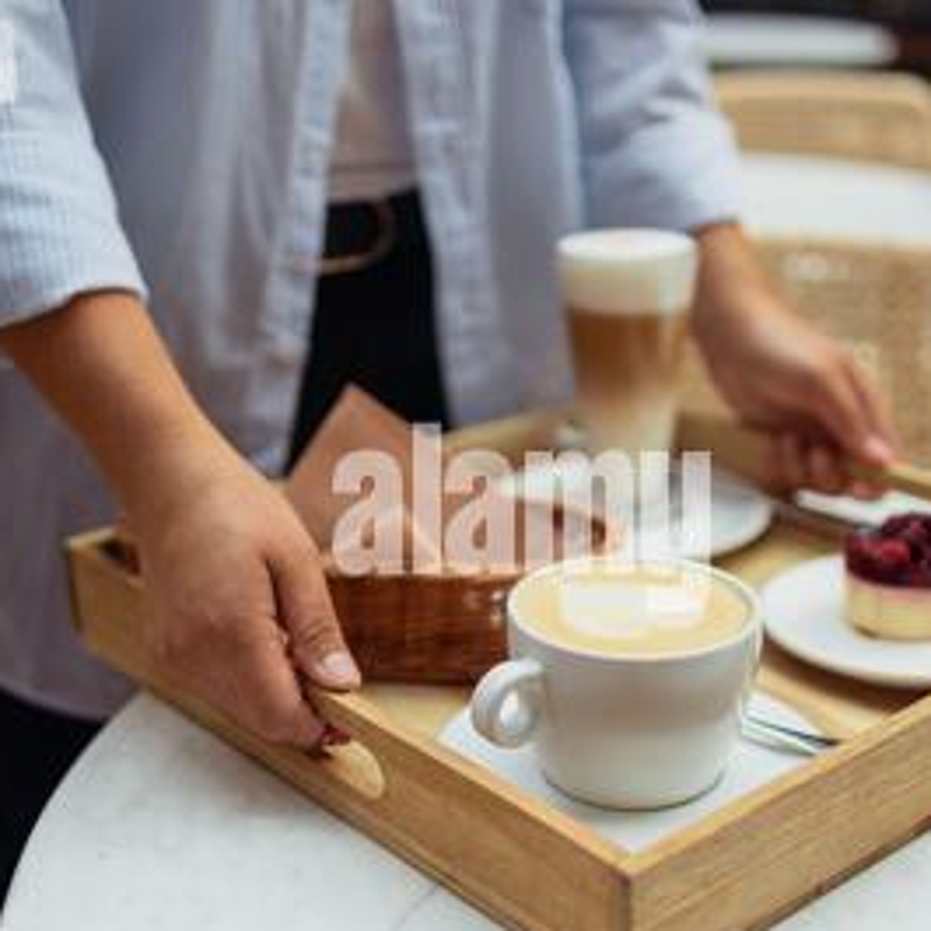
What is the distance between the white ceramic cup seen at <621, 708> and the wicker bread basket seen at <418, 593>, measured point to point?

about 15.4 cm

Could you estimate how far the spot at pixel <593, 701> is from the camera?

about 98.6 cm

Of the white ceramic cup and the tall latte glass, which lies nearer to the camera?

the white ceramic cup

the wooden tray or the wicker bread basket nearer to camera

the wooden tray

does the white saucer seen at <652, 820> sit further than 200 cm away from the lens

no

